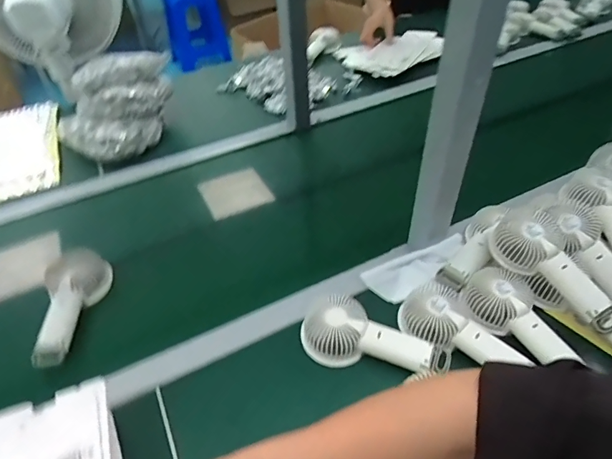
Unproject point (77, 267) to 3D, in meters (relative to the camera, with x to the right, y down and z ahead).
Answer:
(-0.337, 0.055, 0.618)

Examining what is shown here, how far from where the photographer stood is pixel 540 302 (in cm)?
55.9

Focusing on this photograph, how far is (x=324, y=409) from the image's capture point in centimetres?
51.1

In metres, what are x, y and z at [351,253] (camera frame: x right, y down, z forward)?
(0.118, 0.062, 1.091)

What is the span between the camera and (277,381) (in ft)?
1.723

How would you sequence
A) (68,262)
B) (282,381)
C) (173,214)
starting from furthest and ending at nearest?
1. (173,214)
2. (68,262)
3. (282,381)

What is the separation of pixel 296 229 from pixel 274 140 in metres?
0.250

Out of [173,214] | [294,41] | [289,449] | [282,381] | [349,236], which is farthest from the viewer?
[173,214]

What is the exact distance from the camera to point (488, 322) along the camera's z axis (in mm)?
541

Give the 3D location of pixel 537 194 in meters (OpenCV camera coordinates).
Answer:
(0.372, -0.056, 0.675)

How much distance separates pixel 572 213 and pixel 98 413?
631 mm

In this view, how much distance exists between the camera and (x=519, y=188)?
4.247 ft

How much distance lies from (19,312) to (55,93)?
539 mm

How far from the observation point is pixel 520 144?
1.121 m

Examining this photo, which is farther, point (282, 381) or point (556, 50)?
point (556, 50)

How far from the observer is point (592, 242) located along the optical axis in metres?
0.563

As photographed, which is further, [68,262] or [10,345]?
[10,345]

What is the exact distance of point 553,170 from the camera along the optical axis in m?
1.228

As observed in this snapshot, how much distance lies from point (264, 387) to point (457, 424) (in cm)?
27.1

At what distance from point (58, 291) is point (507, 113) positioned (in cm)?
100.0

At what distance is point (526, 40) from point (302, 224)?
749 mm

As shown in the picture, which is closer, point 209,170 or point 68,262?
point 68,262

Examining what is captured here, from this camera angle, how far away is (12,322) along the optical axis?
2.810 ft
